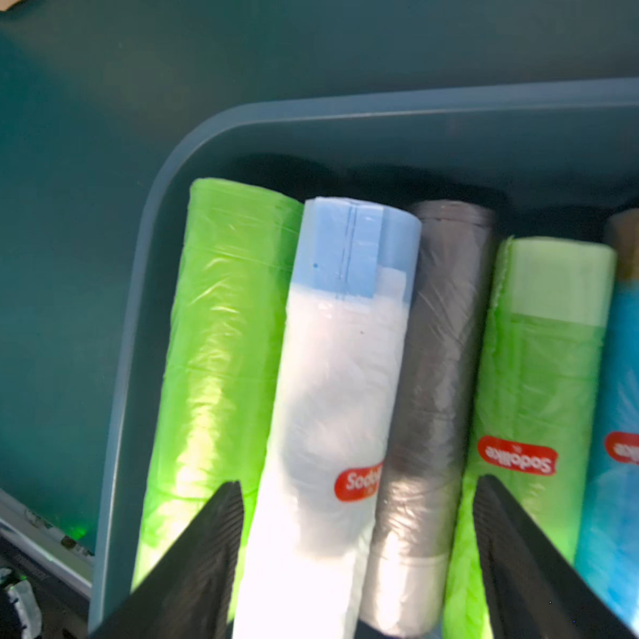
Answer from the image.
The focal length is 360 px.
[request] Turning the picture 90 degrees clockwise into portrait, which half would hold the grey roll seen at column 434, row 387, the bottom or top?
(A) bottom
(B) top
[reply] (A) bottom
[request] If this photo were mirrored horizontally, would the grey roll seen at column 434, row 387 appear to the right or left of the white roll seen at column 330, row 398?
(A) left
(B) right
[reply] (A) left
